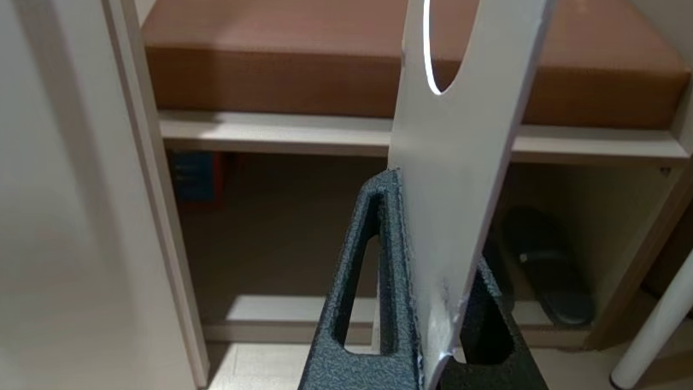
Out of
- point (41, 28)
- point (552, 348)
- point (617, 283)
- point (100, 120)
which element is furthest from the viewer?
point (552, 348)

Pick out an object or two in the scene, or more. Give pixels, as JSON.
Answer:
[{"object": "sign", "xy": [477, 124]}]

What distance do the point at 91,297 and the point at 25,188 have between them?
0.597ft

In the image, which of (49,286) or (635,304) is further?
(635,304)

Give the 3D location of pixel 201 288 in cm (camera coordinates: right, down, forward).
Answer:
(-25.3, 16.3, 96.1)

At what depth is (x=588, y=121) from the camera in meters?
0.73

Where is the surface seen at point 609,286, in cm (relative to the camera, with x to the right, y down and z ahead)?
(42.2, 14.8, 87.9)

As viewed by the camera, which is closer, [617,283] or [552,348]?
[617,283]

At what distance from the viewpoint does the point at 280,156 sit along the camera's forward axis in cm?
122.6

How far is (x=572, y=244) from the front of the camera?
1.01 metres

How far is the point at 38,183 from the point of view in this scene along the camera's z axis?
1.947 feet

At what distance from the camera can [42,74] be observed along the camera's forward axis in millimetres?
516

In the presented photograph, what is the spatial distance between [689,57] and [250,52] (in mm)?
556

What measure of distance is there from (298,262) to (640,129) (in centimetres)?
59.5

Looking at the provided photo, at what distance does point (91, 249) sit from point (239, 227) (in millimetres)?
425

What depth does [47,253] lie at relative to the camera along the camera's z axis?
0.66m

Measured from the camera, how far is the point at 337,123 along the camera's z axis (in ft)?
2.35

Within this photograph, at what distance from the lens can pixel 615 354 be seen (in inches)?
37.93
